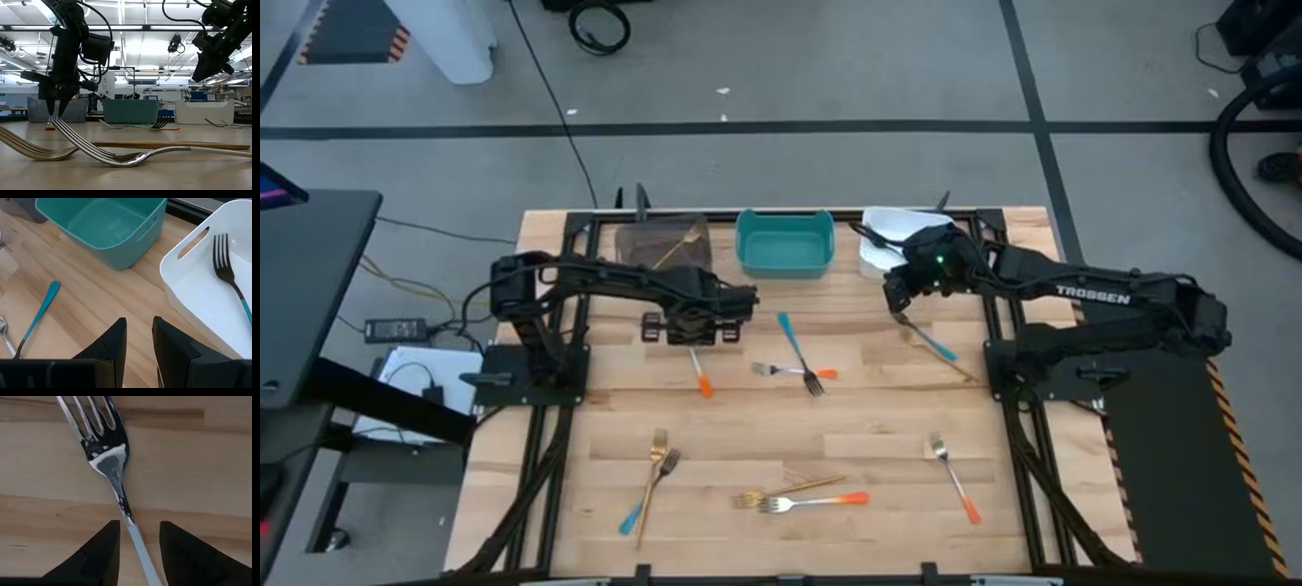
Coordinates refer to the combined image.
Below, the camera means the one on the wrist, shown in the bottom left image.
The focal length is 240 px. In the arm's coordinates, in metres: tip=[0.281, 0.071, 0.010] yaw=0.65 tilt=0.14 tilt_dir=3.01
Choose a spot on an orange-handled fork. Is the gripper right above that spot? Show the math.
Orange-handled fork: pixel (108, 460)
Where the gripper would land: (144, 513)
Error right in the picture ≈ -0.019 m
Error up in the picture ≈ 0.031 m
Picture right, in the arm's axes = (cos(yaw), sin(yaw)) = (cos(0.65), sin(0.65)) = (0.796, 0.605)
Picture up, in the arm's axes = (-sin(yaw), cos(yaw)) = (-0.605, 0.796)
Move = error right × picture right + error up × picture up = -0.019 × (0.796, 0.605) + 0.031 × (-0.605, 0.796) = (-0.034, 0.013) m
Goal = tip + move = (0.281, 0.071) + (-0.034, 0.013) = (0.247, 0.084) m
Distance to move = √((-0.034)² + 0.013²) = 0.036 m
Lined up (within 0.02 m)? 0.036 ≥ 0.02, so no
